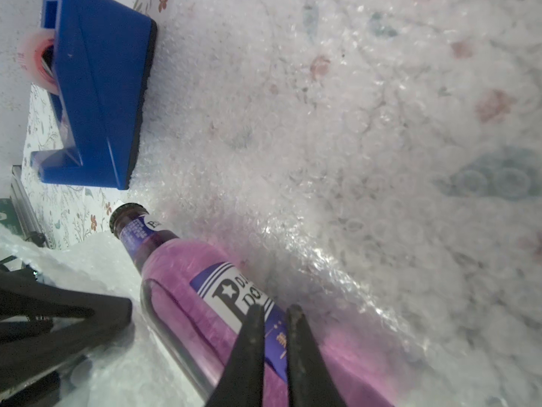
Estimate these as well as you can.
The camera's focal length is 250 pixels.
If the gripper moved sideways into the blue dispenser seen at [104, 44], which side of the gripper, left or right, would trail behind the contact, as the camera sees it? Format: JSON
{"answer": "right"}

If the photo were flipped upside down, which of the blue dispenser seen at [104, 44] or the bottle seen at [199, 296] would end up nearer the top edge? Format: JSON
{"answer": "the bottle"}

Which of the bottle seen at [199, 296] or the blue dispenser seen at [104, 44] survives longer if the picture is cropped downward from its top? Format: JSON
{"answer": "the bottle"}

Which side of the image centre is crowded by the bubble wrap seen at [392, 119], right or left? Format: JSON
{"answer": "right"}

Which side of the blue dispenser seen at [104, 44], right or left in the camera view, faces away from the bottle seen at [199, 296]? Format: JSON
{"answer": "left"}

